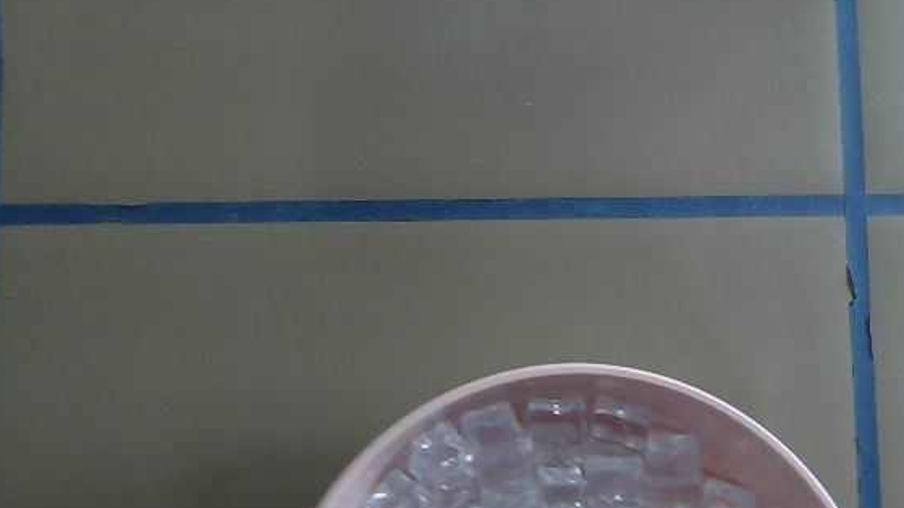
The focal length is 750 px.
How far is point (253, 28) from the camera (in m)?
0.355
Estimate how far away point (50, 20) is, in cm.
35.4
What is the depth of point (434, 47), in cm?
35.6
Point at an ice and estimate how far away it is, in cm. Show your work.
Location: (618, 421)
Edge pixels: (592, 415), (646, 430)
Size in pixels = sqrt((646 - 592)^2 + (430 - 415)^2) = 56 px
Physical size ≈ 2.2 cm
Distance = focal length * physical size / size in pixels = 750 * 2.2 / 56 = 29.5 cm
